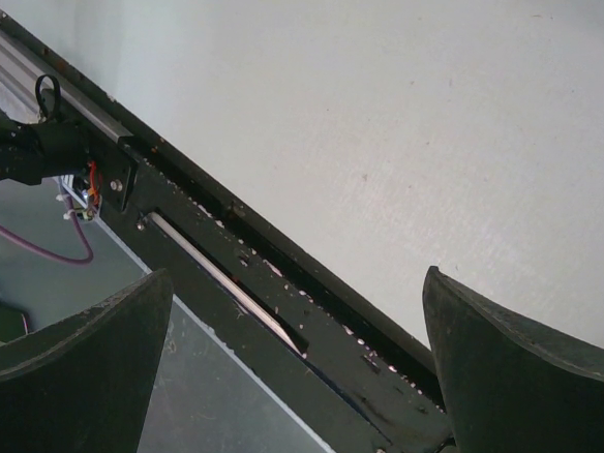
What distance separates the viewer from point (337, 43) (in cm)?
33.2

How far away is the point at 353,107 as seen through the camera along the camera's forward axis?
1.103 feet

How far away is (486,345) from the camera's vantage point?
0.098 meters

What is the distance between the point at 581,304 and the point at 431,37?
195 mm

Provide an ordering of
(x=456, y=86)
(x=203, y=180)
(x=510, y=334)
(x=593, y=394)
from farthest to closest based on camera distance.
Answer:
1. (x=203, y=180)
2. (x=456, y=86)
3. (x=510, y=334)
4. (x=593, y=394)

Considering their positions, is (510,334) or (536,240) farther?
(536,240)

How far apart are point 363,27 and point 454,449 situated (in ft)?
1.059

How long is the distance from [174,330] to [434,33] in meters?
0.415

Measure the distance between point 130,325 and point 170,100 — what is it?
0.383 m

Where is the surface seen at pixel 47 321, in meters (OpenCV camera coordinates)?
(-0.424, 0.157, 0.735)

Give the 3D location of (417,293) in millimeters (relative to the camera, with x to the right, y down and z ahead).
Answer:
(87, 50, 338)

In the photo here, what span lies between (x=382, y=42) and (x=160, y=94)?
0.249m

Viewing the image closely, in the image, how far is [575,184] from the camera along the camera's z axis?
0.863ft

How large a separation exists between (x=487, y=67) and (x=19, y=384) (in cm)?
29.1

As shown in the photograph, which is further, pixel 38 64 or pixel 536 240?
pixel 38 64

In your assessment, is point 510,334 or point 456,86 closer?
point 510,334

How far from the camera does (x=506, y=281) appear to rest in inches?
11.73

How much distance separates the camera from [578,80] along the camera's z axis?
0.823 ft

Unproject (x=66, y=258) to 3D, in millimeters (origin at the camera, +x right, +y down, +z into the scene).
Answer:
(-327, 44, 617)

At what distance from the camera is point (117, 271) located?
57.2cm

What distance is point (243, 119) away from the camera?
400 millimetres

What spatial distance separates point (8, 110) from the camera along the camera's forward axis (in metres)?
0.651

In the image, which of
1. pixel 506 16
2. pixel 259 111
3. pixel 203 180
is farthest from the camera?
pixel 203 180
